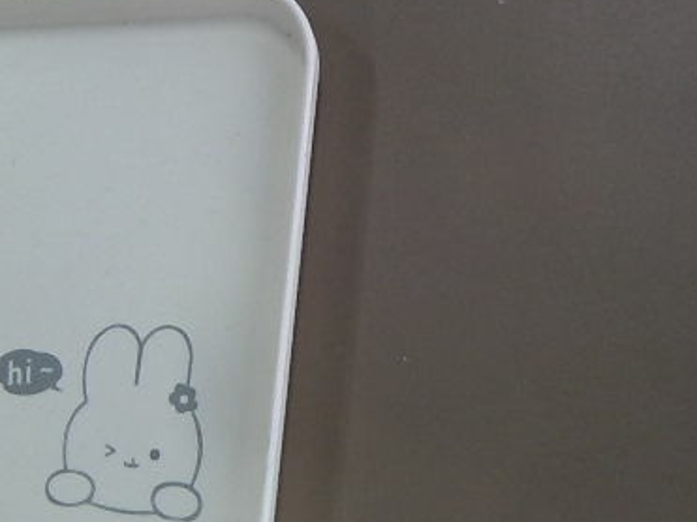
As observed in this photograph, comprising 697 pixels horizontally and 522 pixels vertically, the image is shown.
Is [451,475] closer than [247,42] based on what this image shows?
Yes

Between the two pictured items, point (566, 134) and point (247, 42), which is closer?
point (566, 134)

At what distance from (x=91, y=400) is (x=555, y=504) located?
0.161m

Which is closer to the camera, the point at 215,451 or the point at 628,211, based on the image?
the point at 628,211

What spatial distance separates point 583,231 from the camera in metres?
0.262

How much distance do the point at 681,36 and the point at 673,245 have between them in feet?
0.215

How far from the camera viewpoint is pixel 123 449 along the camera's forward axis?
300 mm

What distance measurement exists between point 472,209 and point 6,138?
18.5cm

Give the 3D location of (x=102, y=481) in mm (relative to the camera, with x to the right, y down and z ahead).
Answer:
(-83, 75, 301)

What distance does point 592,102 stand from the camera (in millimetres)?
267

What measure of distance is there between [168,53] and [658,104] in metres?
0.175

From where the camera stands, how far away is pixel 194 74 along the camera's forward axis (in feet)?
1.041

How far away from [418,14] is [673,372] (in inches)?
5.66

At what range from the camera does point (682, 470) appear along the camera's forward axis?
0.241m

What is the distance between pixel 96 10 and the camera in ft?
1.094

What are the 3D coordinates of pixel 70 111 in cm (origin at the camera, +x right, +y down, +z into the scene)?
(-10.4, -5.6, 33.4)

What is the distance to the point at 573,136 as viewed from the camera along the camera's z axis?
0.268 m

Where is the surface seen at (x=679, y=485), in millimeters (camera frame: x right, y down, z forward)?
(93, 64, 240)

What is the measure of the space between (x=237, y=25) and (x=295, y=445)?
0.150 metres

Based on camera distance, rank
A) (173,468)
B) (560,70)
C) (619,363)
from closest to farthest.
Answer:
(619,363) < (560,70) < (173,468)

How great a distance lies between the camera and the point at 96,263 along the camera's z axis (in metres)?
0.318

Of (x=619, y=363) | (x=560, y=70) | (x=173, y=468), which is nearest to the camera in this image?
(x=619, y=363)

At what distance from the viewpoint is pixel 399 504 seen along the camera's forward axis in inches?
10.50
